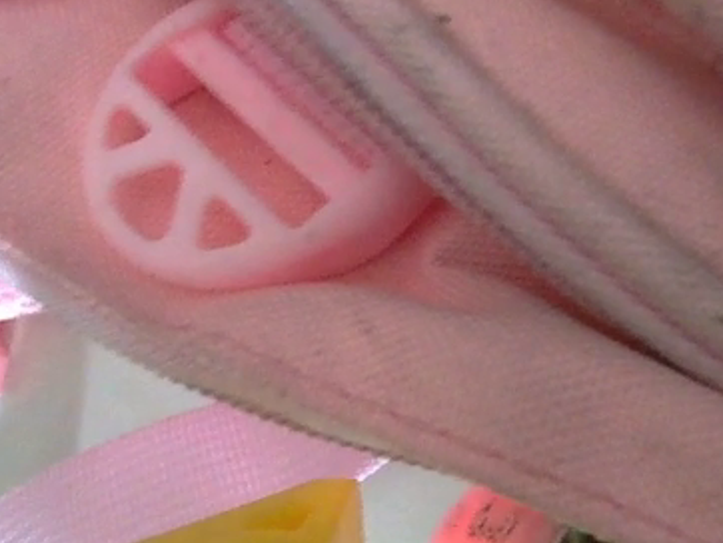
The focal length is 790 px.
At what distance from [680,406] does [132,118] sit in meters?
0.06

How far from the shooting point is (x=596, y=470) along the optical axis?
0.06 m

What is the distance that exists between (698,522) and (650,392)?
0.034 ft

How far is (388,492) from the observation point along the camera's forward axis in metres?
0.14

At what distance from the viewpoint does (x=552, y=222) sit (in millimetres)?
65

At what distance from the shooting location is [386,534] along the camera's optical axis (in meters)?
0.14

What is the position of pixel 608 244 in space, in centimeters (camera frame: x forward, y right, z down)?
(6.3, 2.0, -0.2)

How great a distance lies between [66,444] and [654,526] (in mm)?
135

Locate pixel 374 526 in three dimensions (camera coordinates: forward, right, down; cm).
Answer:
(14.5, 0.3, 4.6)

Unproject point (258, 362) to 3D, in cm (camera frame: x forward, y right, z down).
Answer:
(7.2, -0.9, 0.8)

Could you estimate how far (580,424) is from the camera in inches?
2.46

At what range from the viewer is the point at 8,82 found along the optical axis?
8.4 centimetres

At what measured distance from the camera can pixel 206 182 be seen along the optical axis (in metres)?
0.08

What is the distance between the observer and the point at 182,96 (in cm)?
8.1

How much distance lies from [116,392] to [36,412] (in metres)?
0.02

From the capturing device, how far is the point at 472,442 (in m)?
0.07

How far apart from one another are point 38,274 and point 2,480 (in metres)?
0.11
